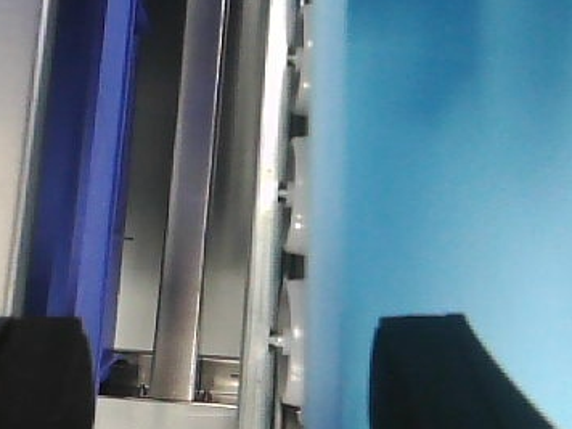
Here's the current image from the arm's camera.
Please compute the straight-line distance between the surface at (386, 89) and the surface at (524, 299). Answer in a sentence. In the real scene, the surface at (386, 89) and the surface at (524, 299) are separated by 6.4 cm, point to point.
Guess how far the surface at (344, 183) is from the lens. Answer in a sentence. The distance between the camera and the surface at (344, 183) comes out to 21.6 cm.
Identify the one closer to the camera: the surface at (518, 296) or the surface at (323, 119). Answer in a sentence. Between the surface at (518, 296) and the surface at (323, 119), the one that comes first in depth is the surface at (323, 119).
